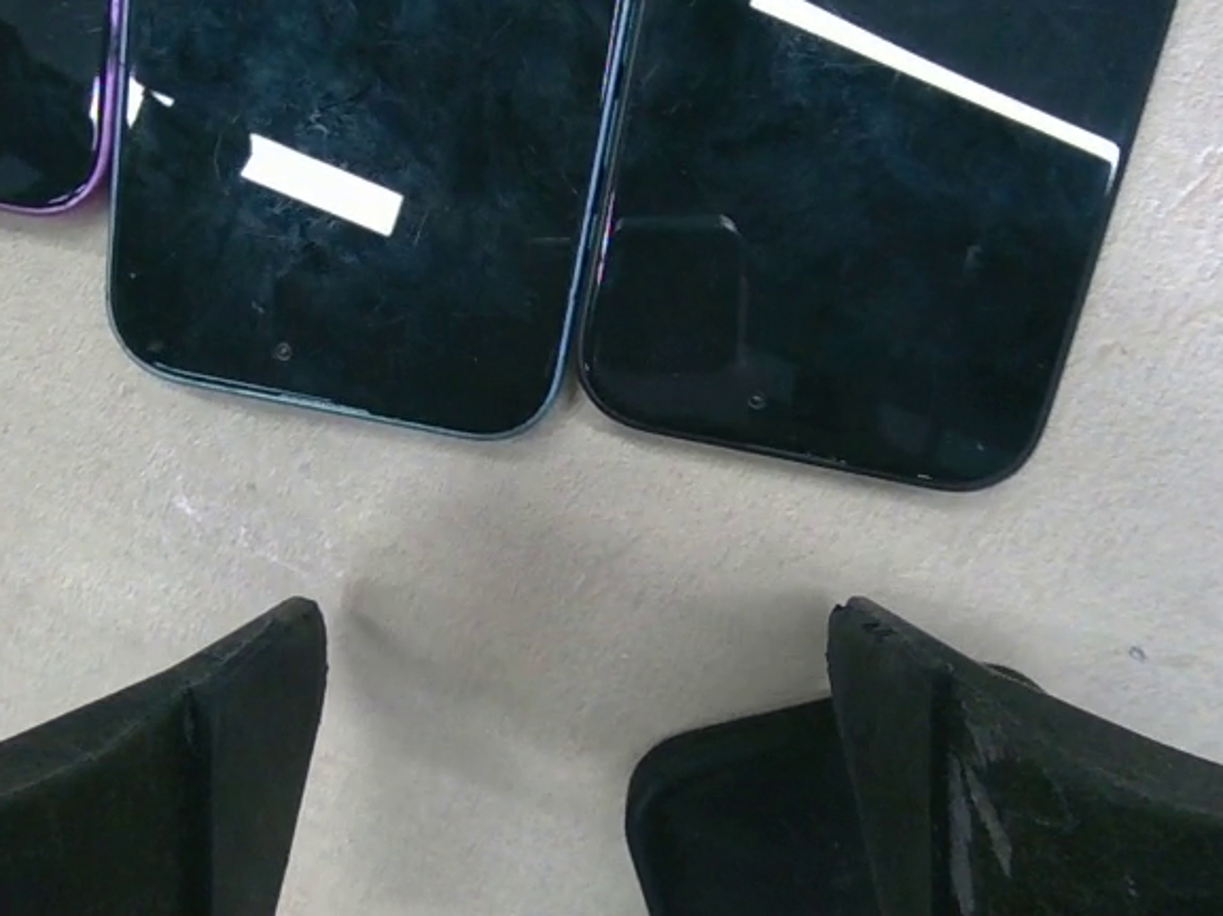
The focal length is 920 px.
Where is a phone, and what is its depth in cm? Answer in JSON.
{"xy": [891, 132], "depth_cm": 13.0}
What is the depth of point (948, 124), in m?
0.129
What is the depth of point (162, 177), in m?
0.135
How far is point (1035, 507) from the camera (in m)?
0.148
